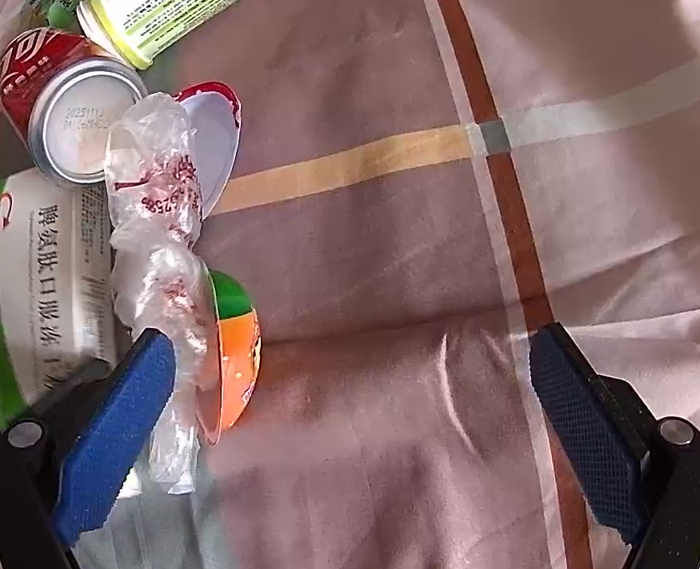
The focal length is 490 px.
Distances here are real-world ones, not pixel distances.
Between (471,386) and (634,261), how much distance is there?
0.075m

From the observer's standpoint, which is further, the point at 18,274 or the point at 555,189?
the point at 18,274

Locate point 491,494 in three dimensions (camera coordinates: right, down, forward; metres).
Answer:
(0.051, 0.080, 0.167)

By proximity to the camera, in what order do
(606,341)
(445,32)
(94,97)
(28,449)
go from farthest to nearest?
(445,32)
(94,97)
(606,341)
(28,449)

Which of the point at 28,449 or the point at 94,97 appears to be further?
the point at 94,97

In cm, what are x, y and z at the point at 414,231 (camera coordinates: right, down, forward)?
(2.4, -2.0, 18.6)

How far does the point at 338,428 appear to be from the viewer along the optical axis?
0.180 metres

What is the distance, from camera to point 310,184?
0.664 ft

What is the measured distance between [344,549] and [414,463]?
0.047 m

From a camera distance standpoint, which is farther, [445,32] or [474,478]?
[445,32]

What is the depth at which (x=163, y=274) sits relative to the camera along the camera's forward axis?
154mm

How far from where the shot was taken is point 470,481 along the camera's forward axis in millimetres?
170

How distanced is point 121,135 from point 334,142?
3.47 inches

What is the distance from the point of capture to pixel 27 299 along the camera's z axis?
19.2 centimetres

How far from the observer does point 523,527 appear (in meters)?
0.162

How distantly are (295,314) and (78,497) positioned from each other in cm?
13.2

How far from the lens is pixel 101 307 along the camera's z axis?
18.8 cm

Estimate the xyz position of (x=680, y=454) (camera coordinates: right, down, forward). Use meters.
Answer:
(0.055, 0.032, 0.067)

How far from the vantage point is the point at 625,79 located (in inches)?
6.44

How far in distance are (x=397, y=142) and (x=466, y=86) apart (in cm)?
3.8

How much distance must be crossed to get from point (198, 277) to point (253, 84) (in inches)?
4.24

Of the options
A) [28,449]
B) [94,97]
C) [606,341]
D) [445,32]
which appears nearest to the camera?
[28,449]

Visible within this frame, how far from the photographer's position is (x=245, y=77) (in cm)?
21.8
